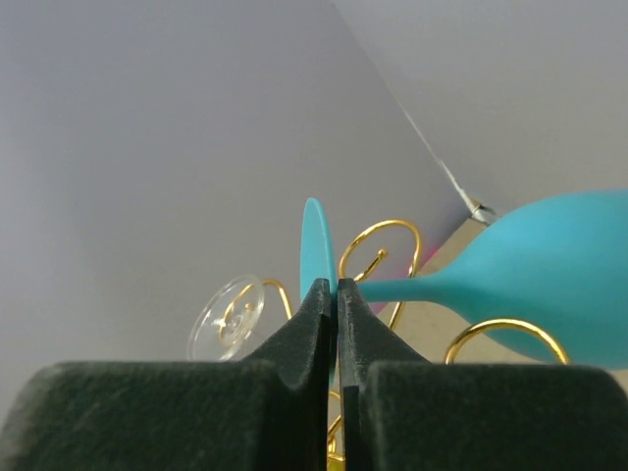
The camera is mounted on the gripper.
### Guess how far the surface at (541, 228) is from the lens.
Approx. 159 mm.

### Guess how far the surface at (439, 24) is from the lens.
Approx. 427 mm.

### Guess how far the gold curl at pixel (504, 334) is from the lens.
Approx. 159 mm.

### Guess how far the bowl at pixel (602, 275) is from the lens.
Approx. 143 mm.

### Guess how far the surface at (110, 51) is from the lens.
Approx. 489 mm.

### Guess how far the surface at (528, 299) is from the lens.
Approx. 152 mm.

